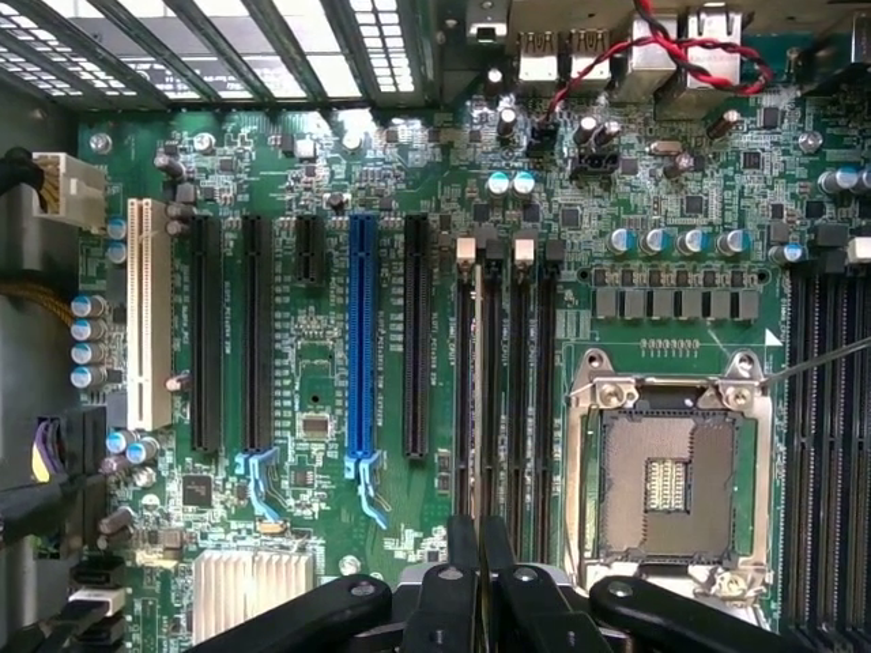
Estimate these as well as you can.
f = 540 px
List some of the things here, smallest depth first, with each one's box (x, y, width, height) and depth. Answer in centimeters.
white power connector: [33, 152, 73, 81], 19.0 cm
white expansion slot: [127, 199, 44, 232], 19.5 cm
black memory slot: [838, 278, 33, 355], 19.7 cm
blue expansion slot: [344, 214, 43, 314], 19.9 cm
black memory slot: [506, 268, 25, 288], 20.2 cm
black expansion slot: [294, 215, 31, 71], 20.2 cm
black memory slot: [476, 241, 28, 275], 20.3 cm
black memory slot: [532, 261, 27, 302], 20.3 cm
black memory slot: [453, 279, 21, 237], 20.4 cm
black expansion slot: [403, 215, 28, 245], 20.4 cm
green motherboard: [80, 86, 786, 567], 20.4 cm
black expansion slot: [189, 215, 34, 238], 20.5 cm
silver heatsink: [193, 551, 121, 94], 20.5 cm
black memory slot: [241, 216, 33, 236], 20.5 cm

